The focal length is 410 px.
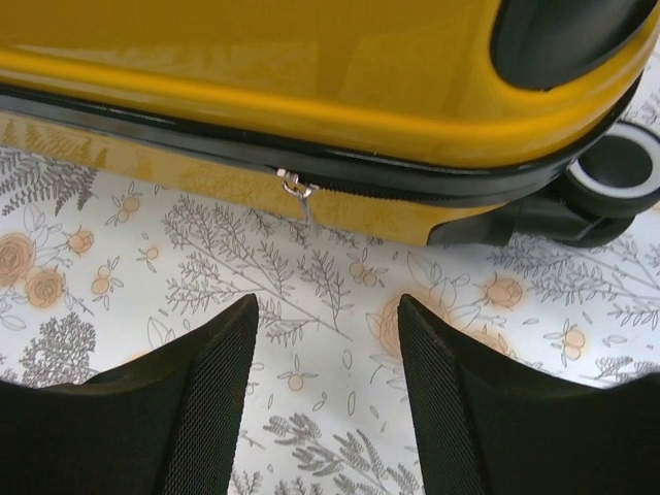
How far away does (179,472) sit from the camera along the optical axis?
76 millimetres

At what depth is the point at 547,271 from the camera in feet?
0.77

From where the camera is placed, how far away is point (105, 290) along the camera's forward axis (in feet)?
0.90

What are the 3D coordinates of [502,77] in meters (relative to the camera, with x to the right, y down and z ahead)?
(0.038, -0.038, 0.088)

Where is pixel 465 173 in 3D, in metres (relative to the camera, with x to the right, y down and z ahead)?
(0.038, -0.022, 0.114)

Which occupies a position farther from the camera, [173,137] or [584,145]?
[173,137]

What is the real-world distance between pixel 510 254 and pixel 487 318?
0.04 metres

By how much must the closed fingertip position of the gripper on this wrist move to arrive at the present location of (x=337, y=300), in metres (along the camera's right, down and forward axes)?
(0.006, 0.011, 0.100)

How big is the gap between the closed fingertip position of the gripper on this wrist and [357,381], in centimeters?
10.4

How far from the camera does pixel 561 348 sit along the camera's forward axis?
0.735 feet

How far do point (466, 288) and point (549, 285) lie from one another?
4.7 cm

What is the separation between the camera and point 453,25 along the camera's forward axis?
0.08 metres

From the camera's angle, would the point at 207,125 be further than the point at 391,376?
No

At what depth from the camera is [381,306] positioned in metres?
0.24

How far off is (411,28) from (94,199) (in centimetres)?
28.6

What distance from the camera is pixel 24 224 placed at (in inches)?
11.75

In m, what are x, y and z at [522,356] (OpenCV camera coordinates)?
(0.108, 0.058, 0.226)

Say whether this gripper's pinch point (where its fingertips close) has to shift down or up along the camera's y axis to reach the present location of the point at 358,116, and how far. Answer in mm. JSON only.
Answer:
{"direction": "up", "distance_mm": 55}

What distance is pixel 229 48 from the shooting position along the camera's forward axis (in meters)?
0.10

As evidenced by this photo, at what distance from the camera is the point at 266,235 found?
268mm

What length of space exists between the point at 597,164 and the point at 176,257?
25.2 centimetres

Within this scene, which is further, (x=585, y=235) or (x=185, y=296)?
(x=185, y=296)

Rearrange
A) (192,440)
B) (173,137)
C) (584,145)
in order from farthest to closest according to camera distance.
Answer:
1. (173,137)
2. (584,145)
3. (192,440)

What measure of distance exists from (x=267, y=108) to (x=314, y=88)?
16mm

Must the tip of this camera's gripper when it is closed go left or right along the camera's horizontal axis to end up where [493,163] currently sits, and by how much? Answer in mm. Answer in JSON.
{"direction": "right", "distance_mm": 47}

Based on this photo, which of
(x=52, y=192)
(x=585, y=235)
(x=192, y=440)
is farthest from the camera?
(x=52, y=192)

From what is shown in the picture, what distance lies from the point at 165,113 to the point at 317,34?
6.5 centimetres
